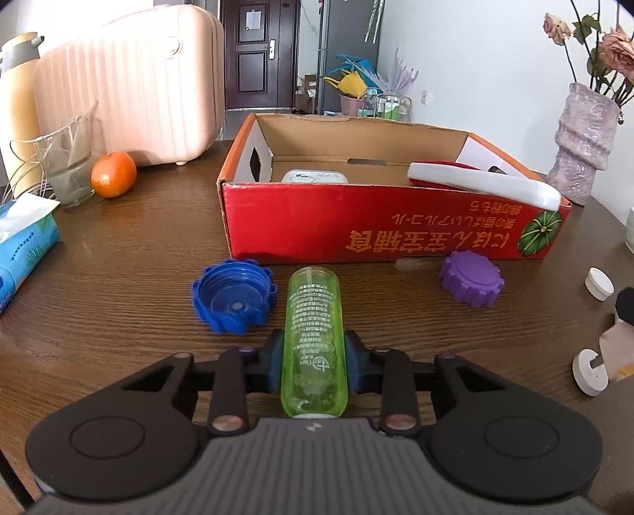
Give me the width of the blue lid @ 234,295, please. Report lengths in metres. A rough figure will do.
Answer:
0.05
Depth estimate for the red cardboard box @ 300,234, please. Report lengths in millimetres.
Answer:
205
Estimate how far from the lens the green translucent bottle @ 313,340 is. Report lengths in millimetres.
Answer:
129
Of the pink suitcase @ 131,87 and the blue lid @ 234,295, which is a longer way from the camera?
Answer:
pink suitcase
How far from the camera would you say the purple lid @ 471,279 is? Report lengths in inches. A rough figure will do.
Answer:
8
